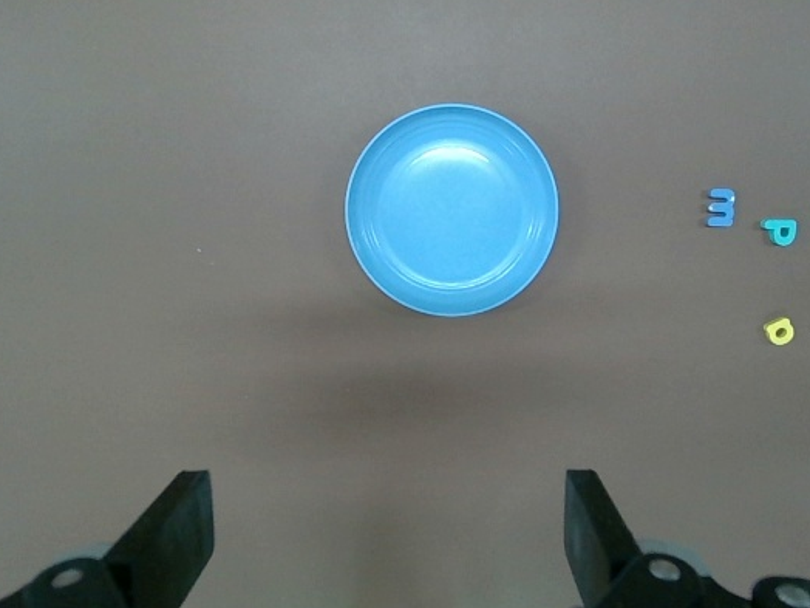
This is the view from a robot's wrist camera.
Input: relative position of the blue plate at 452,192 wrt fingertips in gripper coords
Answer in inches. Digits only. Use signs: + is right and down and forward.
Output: (+1.3, -3.4, +16.4)
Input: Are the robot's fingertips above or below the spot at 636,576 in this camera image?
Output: above
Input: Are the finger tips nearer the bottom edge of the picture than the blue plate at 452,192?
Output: yes
